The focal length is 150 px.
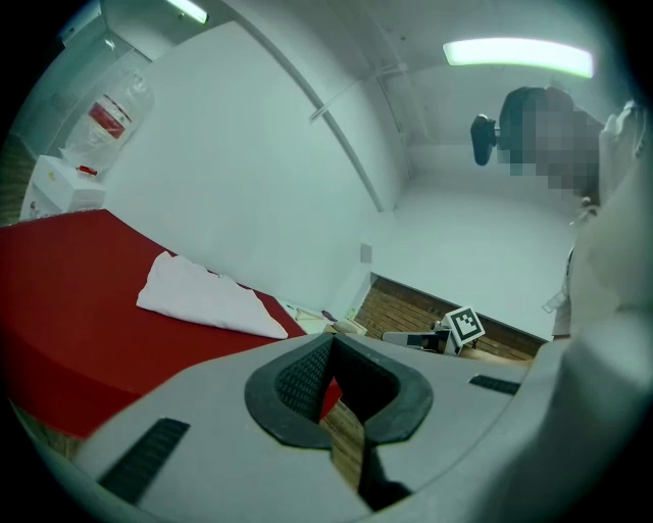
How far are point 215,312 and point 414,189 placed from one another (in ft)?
7.781

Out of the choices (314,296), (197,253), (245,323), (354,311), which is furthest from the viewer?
(354,311)

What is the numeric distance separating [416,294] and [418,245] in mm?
520

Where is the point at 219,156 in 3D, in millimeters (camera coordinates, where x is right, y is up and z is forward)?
(-585, 544, 627)

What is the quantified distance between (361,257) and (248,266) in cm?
122.0

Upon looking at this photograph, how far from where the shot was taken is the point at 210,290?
557 mm

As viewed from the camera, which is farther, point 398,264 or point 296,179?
point 398,264

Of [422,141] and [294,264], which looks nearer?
[294,264]

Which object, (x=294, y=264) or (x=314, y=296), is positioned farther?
(x=314, y=296)

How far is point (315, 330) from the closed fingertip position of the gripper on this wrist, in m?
0.921

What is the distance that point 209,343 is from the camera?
1.035 ft

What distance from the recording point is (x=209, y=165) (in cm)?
61.0

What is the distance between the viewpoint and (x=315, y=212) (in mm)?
1170

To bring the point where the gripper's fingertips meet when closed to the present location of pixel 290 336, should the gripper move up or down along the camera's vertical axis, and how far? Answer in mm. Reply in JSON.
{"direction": "down", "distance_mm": 310}

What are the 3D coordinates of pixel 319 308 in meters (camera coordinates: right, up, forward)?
(-0.102, -0.509, 1.523)

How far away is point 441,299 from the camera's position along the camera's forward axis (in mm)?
1214

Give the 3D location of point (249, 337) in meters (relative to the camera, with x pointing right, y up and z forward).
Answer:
(-0.276, -0.270, 0.461)

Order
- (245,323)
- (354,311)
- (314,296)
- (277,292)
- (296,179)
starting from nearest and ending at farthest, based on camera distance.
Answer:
(245,323), (296,179), (277,292), (314,296), (354,311)

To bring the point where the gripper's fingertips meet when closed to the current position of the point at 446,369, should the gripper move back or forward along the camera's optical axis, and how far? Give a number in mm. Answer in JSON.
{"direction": "back", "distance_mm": 57}

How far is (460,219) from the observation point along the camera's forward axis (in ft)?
4.443

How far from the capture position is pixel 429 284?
4.301ft

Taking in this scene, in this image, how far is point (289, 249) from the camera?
1.104m

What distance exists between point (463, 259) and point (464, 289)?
11.41 inches

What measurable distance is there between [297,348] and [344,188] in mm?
1404

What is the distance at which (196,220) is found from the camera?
65.0cm

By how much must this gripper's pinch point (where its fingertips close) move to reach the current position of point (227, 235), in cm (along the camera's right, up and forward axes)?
(-60.0, 18.9, 67.7)
